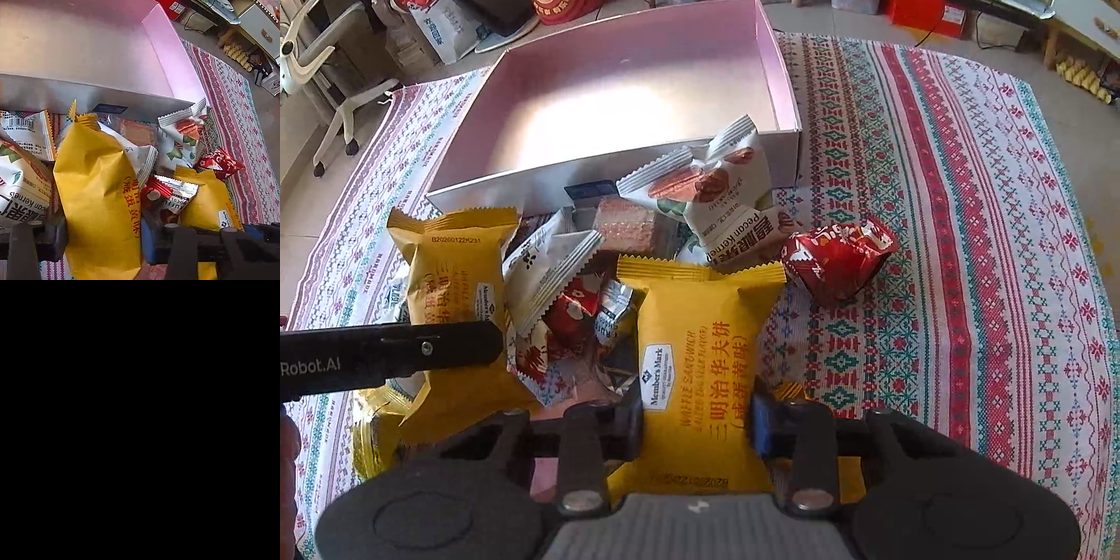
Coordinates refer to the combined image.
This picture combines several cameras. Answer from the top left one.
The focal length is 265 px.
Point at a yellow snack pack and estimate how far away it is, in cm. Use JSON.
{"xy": [99, 193], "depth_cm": 12.6}
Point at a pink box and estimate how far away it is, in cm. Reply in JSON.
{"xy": [69, 26], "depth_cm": 29.1}
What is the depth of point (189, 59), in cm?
30.8
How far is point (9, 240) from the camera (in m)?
0.087
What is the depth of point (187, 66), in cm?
31.1
